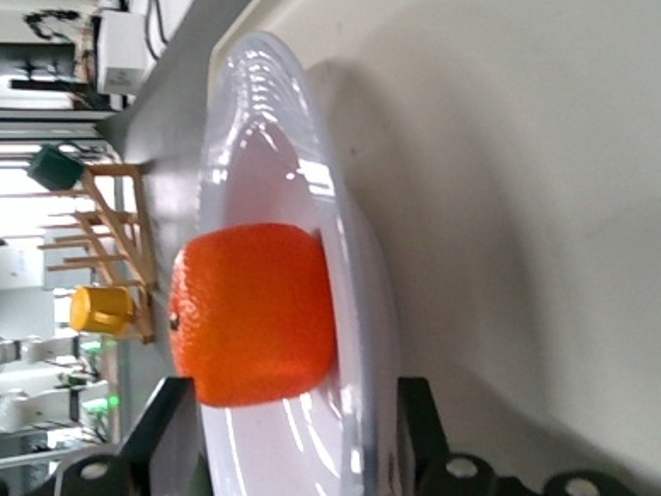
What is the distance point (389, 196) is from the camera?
0.208m

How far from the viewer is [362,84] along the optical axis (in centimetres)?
22.2

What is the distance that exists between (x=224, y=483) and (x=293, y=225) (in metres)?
0.123

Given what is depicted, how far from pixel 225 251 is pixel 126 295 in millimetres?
804

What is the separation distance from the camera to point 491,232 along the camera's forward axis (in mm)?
159

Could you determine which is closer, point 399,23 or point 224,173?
point 399,23

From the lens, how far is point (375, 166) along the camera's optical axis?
0.216 m

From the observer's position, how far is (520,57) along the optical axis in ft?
0.472

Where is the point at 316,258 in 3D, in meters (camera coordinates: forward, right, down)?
(0.241, -0.005, 0.003)

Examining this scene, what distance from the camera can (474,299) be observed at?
16.7 centimetres

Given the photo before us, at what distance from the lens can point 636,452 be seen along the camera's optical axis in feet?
0.396

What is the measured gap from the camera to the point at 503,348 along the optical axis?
15.7 cm

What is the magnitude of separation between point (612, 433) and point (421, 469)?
0.036 meters

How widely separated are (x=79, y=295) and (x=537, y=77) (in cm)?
93.4

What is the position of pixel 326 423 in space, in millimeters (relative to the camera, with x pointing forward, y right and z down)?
(259, -2, 67)

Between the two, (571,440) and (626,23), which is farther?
(571,440)

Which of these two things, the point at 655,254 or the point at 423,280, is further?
the point at 423,280

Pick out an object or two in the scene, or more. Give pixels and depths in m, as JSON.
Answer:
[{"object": "orange", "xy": [258, 314], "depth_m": 0.229}]
